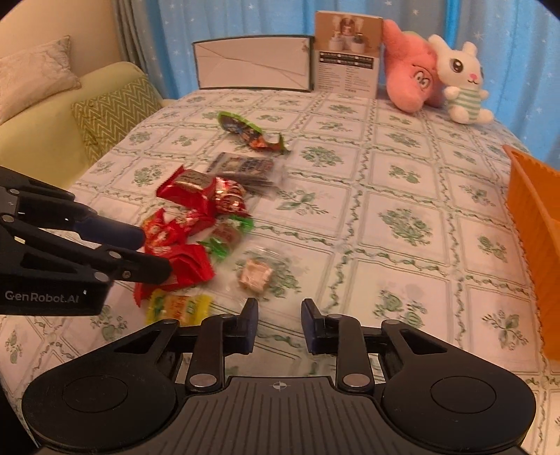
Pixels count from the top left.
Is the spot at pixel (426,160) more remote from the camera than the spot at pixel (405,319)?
Yes.
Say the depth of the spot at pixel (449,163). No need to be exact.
11 inches.
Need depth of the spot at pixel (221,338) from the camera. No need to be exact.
3 inches.
